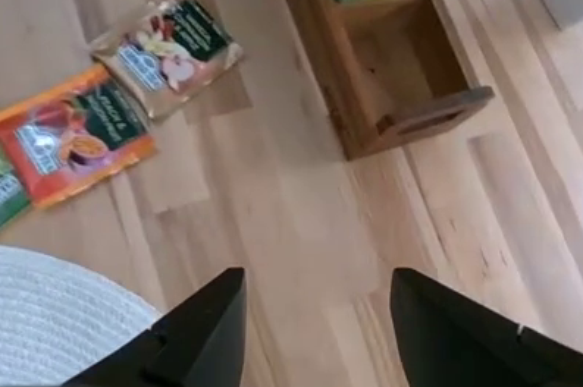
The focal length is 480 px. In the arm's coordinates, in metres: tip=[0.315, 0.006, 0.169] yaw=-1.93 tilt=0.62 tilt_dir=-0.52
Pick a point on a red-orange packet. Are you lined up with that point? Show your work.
Red-orange packet: at (72, 135)
Going straight down, the gripper lands at: (265, 309)
Error right in the picture ≈ -0.117 m
Error up in the picture ≈ 0.098 m
Picture right, in the arm's axes = (cos(yaw), sin(yaw)) = (cos(-1.93), sin(-1.93)) = (-0.352, -0.936)
Picture up, in the arm's axes = (-sin(yaw), cos(yaw)) = (0.936, -0.352)
Move = error right * picture right + error up * picture up = -0.117 * (-0.352, -0.936) + 0.098 * (0.936, -0.352) = (0.133, 0.075) m
New position = tip + move = (0.315, 0.006) + (0.133, 0.075) = (0.448, 0.081) m
Length of the move = sqrt(0.133^2 + 0.075^2) = 0.153 m
Lined up (within 0.02 m)? 0.153 >= 0.02, so no
